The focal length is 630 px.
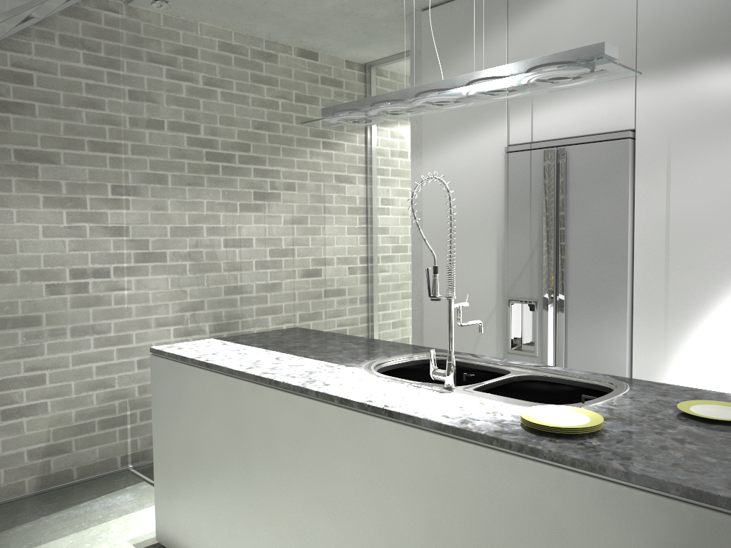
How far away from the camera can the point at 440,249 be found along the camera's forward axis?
417 centimetres

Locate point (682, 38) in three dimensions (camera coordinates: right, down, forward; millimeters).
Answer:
(1520, -1133, 3039)

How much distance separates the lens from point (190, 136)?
4.37 metres

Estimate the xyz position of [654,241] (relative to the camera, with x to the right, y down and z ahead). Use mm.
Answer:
(1451, -163, 3181)

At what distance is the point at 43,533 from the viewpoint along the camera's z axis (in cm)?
324

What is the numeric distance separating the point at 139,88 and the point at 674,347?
138 inches

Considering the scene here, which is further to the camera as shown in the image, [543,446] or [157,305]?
[157,305]

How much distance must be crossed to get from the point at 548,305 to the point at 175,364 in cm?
202

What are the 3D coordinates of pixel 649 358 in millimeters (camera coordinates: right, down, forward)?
(1449, 431, 3224)

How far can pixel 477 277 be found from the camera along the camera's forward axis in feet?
13.0

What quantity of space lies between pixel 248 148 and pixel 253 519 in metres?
2.95

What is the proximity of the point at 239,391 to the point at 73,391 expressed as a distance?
1.91 metres

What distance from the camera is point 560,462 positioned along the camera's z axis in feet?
4.95

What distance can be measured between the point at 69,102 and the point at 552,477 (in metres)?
3.53

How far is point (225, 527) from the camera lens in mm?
2633

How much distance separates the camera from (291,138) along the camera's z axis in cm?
497

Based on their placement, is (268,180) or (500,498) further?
(268,180)

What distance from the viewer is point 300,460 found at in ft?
7.35

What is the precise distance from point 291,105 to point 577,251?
260 cm

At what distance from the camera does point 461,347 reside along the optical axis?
4082mm

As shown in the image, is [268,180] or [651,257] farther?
[268,180]

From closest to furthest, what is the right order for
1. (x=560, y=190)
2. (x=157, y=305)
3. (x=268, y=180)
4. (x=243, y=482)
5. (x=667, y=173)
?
1. (x=243, y=482)
2. (x=667, y=173)
3. (x=560, y=190)
4. (x=157, y=305)
5. (x=268, y=180)

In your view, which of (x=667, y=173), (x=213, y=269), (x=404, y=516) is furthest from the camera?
(x=213, y=269)
